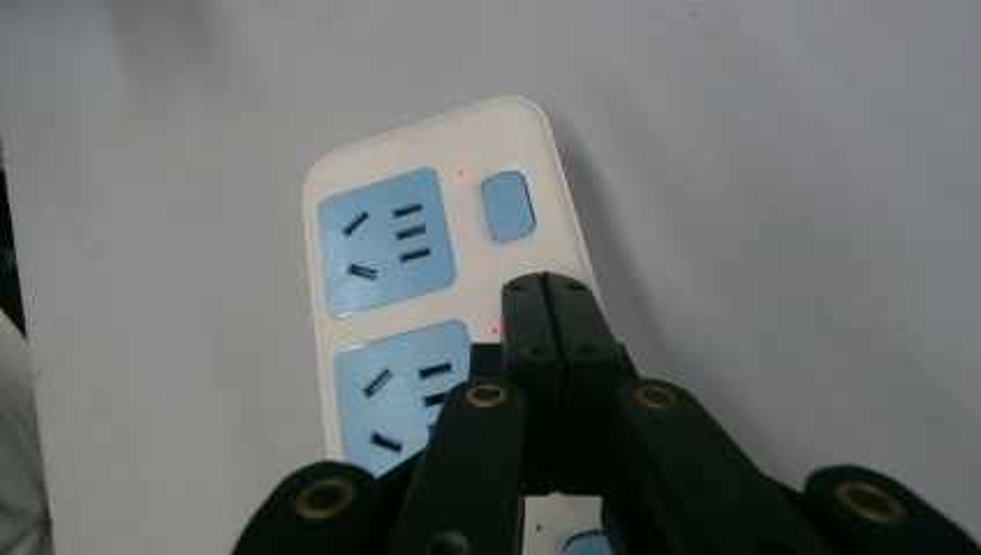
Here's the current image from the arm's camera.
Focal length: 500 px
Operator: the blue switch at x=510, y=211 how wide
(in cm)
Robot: 1.0 cm
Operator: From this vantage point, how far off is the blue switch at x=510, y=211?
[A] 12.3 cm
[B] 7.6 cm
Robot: A
